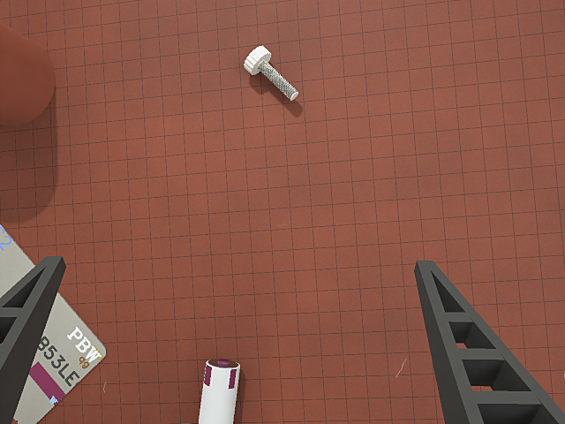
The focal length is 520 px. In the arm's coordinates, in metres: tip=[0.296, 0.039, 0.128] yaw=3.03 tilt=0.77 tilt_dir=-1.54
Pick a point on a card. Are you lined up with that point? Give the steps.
Card: pixel (56, 348)
Going straight down, the gripper lands at: (284, 251)
Gap right in the picture ≈ -0.104 m
Gap up in the picture ≈ -0.045 m
Picture right, in the arm's axes = (cos(yaw), sin(yaw)) = (cos(3.03), sin(3.03)) = (-0.994, 0.111)
Picture up, in the arm's axes = (-sin(yaw), cos(yaw)) = (-0.111, -0.994)
Move = gap right · picture right + gap up · picture up = -0.104 · (-0.994, 0.111) + (-0.045) · (-0.111, -0.994) = (0.108, 0.033) m
New position = tip + move = (0.296, 0.039) + (0.108, 0.033) = (0.404, 0.072) m
Length of the move = √(0.108² + 0.033²) = 0.113 m
Lined up (within 0.02 m)? 0.113 ≥ 0.02, so no
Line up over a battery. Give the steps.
Battery: pixel (219, 391)
Going straight down, the gripper lands at: (284, 251)
Gap right in the picture ≈ -0.025 m
Gap up in the picture ≈ -0.056 m
Picture right, in the arm's axes = (cos(yaw), sin(yaw)) = (cos(3.03), sin(3.03)) = (-0.994, 0.111)
Picture up, in the arm's axes = (-sin(yaw), cos(yaw)) = (-0.111, -0.994)
Move = gap right · picture right + gap up · picture up = -0.025 · (-0.994, 0.111) + (-0.056) · (-0.111, -0.994) = (0.031, 0.053) m
New position = tip + move = (0.296, 0.039) + (0.031, 0.053) = (0.327, 0.092) m
Length of the move = √(0.031² + 0.053²) = 0.061 m
Lined up already (within 0.02 m)? 0.061 ≥ 0.02, so no
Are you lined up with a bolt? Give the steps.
Bolt: pixel (263, 66)
Going straight down, the gripper lands at: (284, 251)
Gap right in the picture ≈ -0.009 m
Gap up in the picture ≈ 0.078 m
Picture right, in the arm's axes = (cos(yaw), sin(yaw)) = (cos(3.03), sin(3.03)) = (-0.994, 0.111)
Picture up, in the arm's axes = (-sin(yaw), cos(yaw)) = (-0.111, -0.994)
Move = gap right · picture right + gap up · picture up = -0.009 · (-0.994, 0.111) + 0.078 · (-0.111, -0.994) = (0.000, -0.079) m
New position = tip + move = (0.296, 0.039) + (0.000, -0.079) = (0.296, -0.040) m
Length of the move = √(0.000² + (-0.079)²) = 0.079 m
Lined up (within 0.02 m)? 0.079 ≥ 0.02, so no
